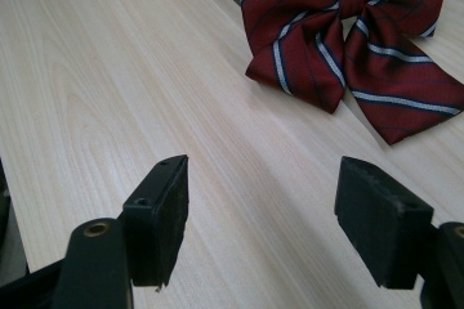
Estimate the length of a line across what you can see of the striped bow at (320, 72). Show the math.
Physical size ≈ 12.7 cm
Edges: (246, 72), (445, 72)
Apparent size = 445 − 246 = 199 px
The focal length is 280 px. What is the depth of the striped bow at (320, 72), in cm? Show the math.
Depth = focal length × physical size / apparent size = 280 × 12.7 / 199 = 17.9 cm
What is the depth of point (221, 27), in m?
0.231
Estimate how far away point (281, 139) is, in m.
0.185
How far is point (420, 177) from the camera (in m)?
0.161
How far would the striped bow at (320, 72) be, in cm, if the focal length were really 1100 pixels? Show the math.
Depth = focal length × physical size / apparent size = 1100 × 12.7 / 199 = 70.2 cm
